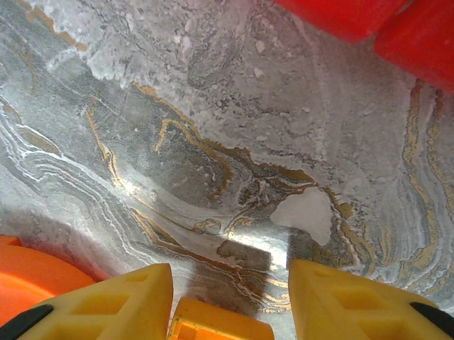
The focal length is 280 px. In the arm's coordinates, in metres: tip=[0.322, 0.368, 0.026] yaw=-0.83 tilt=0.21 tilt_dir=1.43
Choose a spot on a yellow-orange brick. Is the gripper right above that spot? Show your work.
Yellow-orange brick: pixel (220, 325)
Going straight down, the gripper lands at: (233, 261)
Offset right in the picture ≈ -0.003 m
Offset up in the picture ≈ -0.014 m
Picture right, in the arm's axes = (cos(yaw), sin(yaw)) = (cos(-0.83), sin(-0.83)) = (0.675, -0.738)
Picture up, in the arm's axes = (-sin(yaw), cos(yaw)) = (0.738, 0.675)
Move = offset right × picture right + offset up × picture up = -0.003 × (0.675, -0.738) + (-0.014) × (0.738, 0.675) = (-0.012, -0.007) m
Goal = tip + move = (0.322, 0.368) + (-0.012, -0.007) = (0.310, 0.361) m
Length of the move = √((-0.012)² + (-0.007)²) = 0.014 m
Lined up (within 0.02 m)? 0.014 < 0.02, so yes
